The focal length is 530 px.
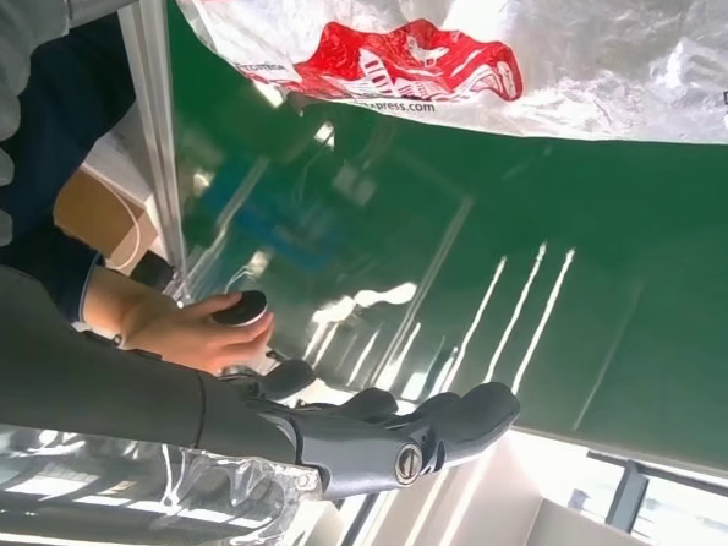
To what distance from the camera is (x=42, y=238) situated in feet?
2.70

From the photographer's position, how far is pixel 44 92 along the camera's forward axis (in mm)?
765

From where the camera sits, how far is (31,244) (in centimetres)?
80.8

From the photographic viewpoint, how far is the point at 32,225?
82.6 cm
